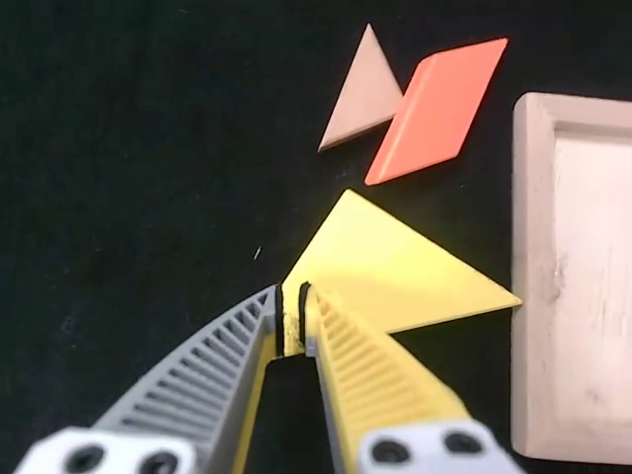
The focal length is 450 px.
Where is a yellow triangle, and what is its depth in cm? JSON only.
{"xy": [395, 268], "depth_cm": 13.3}
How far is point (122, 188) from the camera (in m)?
0.15
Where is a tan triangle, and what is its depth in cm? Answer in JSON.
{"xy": [359, 89], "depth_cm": 15.6}
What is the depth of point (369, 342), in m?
0.10
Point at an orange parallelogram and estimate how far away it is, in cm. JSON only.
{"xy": [434, 110], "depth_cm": 15.0}
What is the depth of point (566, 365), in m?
0.15
